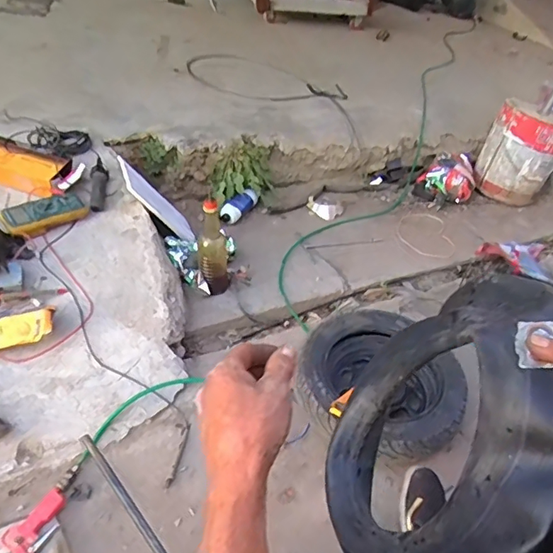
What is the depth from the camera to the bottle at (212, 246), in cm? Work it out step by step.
Edge pixels: (208, 197), (215, 295)
Physical size across the view ~ 24.8 cm
Apparent size = sqrt((215 - 208)**2 + (295 - 197)**2) = 98 px
Focal length ~ 500 px
Depth = focal length * physical size / apparent size = 500 * 24.8 / 98 = 126.5 cm
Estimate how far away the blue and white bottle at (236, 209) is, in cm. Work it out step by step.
Edge pixels: (221, 220), (255, 191)
Physical size across the view ~ 14.7 cm
Apparent size = sqrt((255 - 221)**2 + (220 - 191)**2) = 45 px
Depth = focal length * physical size / apparent size = 500 * 14.7 / 45 = 163.3 cm
